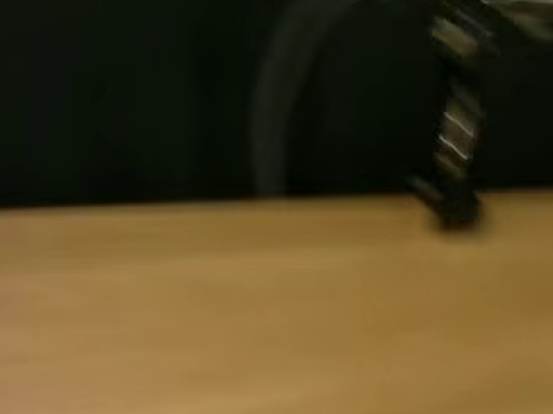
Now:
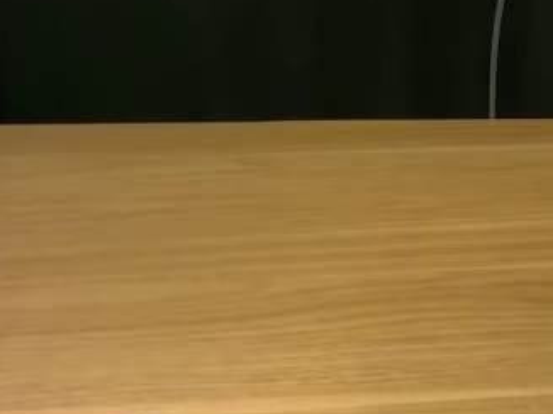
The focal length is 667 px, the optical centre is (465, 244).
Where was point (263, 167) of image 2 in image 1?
[29, 309]
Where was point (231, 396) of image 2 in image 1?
out of view
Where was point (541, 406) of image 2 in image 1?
out of view
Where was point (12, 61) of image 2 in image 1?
out of view
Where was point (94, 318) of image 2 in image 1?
out of view
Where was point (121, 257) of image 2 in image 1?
out of view
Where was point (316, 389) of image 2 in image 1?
out of view
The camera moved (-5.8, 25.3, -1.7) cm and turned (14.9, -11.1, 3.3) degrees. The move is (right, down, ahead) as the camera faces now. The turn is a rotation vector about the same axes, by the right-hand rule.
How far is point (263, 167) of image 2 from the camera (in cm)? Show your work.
Match in image 1: (29, 309)
Lens distortion: too large to triangulate
Estimated depth ≈ 51.8 cm
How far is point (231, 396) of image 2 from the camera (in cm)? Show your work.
Match in image 1: out of view, so can't triangulate
Estimated depth ≈ 31.2 cm
